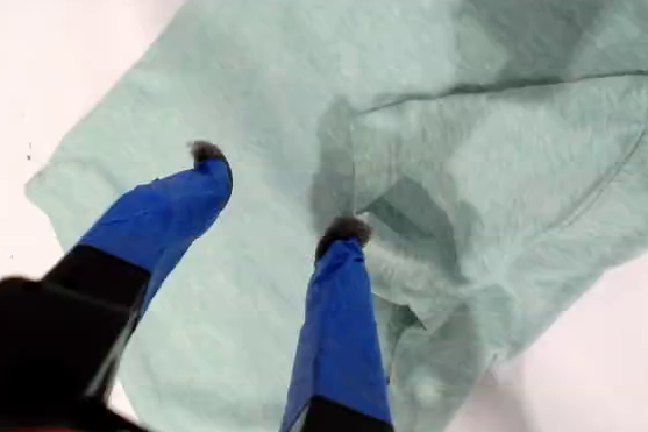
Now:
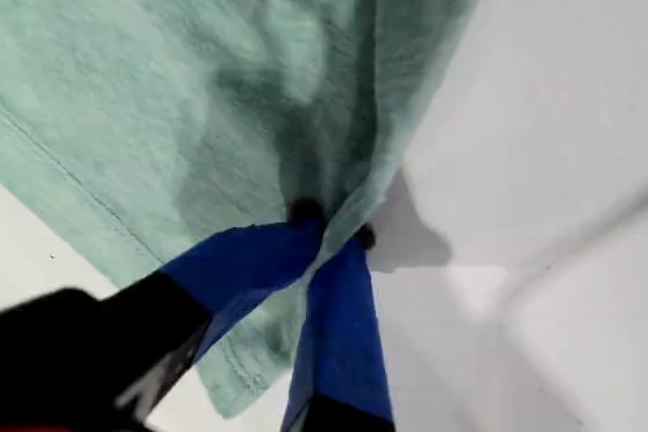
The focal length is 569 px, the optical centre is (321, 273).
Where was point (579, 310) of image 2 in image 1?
[508, 431]
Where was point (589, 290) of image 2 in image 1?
[512, 420]
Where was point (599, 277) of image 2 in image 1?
[516, 412]
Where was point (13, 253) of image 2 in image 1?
[180, 383]
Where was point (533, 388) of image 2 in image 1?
out of view
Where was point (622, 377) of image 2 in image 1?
out of view
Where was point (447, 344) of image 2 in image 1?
out of view
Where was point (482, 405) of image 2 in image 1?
out of view
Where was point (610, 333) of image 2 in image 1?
out of view
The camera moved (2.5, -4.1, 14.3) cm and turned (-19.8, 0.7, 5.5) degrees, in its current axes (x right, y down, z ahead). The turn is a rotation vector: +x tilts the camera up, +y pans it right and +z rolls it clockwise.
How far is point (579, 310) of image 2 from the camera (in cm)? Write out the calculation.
Same point in image 1: (508, 431)
Lens distortion: small
Corrected for the turn = (508, 431) rotated by (19.8, -0.7, -5.5) degrees = (500, 213)
Shift in y = 213 - 310 = -97 px
Pixels from centre = 213 - 273 = -60 px
Depth = (focal length * move down - pixels from centre * move ahead) / shift = (569 * (-4.1) - (-60) * 14.3) / (-97) = (-2332.9 - (-858)) / (-97) = -1474.9 / (-97) = 15.2 cm
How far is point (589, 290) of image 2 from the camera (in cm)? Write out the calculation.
Same point in image 1: (512, 420)
Lens distortion: small
Corrected for the turn = (512, 420) rotated by (19.8, -0.7, -5.5) degrees = (504, 202)
Shift in y = 202 - 290 = -88 px
Pixels from centre = 202 - 273 = -71 px
Depth = (focal length * move down - pixels from centre * move ahead) / shift = (569 * (-4.1) - (-71) * 14.3) / (-88) = (-2332.9 - (-1015.3)) / (-88) = -1317.6 / (-88) = 15.0 cm
